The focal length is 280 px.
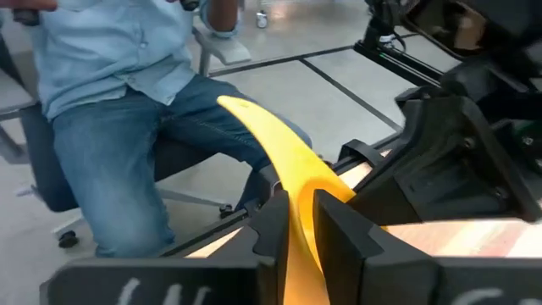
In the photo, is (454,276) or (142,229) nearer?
(454,276)

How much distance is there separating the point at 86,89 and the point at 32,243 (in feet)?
2.49

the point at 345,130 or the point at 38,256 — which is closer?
the point at 38,256

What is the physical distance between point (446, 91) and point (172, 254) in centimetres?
25.8

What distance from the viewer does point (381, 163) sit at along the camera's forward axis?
0.467 ft

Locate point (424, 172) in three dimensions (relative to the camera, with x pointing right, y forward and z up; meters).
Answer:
(0.068, 0.122, -0.008)

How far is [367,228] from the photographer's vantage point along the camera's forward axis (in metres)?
0.07

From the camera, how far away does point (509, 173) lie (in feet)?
0.34

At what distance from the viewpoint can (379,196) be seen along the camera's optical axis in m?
0.13

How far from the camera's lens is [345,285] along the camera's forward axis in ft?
0.23

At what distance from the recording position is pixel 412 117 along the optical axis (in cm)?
14.1

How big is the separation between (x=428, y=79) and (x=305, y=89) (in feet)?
4.47

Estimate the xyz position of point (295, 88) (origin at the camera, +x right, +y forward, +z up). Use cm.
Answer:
(16.4, 189.2, 45.4)

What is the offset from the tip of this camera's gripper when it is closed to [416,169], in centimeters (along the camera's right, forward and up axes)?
(5.4, 1.3, 1.2)

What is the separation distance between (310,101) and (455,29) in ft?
5.57

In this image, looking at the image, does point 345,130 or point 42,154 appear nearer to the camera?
point 42,154

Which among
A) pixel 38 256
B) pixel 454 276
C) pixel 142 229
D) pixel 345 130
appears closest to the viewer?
pixel 454 276

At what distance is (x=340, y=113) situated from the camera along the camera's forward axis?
5.678 ft

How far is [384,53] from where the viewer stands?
1.999 feet

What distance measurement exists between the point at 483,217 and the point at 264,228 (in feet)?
0.33

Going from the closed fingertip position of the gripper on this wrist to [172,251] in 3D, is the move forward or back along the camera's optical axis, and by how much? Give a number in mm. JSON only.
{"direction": "forward", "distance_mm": 155}

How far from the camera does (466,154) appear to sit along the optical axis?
0.11 metres

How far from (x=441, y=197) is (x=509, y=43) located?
7.1 cm

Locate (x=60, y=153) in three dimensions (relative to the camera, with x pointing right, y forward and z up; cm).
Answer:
(-37.9, 48.8, 0.2)

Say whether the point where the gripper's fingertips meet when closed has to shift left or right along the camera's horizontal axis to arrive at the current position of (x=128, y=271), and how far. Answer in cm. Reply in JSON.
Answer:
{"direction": "left", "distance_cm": 2.9}

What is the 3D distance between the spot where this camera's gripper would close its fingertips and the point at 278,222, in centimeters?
3.4

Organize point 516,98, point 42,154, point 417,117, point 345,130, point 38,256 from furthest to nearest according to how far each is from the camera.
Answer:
1. point 345,130
2. point 38,256
3. point 42,154
4. point 417,117
5. point 516,98
